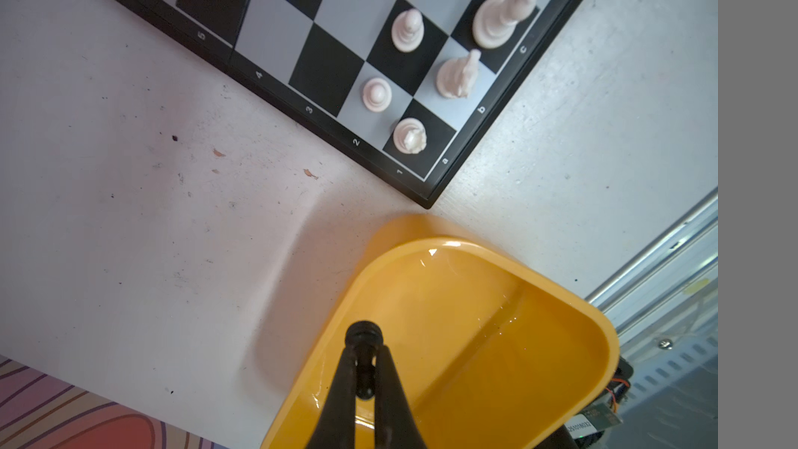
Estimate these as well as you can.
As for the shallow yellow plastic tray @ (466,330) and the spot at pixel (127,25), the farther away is the shallow yellow plastic tray @ (466,330).
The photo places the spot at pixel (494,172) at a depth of 17 cm.
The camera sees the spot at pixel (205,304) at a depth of 22 cm.
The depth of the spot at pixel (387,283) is 20 cm.
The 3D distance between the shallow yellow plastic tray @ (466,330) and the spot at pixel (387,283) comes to 8 cm.
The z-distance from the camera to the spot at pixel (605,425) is 23 cm.
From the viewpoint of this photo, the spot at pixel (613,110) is 16 cm away.
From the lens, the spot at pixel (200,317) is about 23 cm away.
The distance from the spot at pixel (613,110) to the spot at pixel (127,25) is 30 cm.
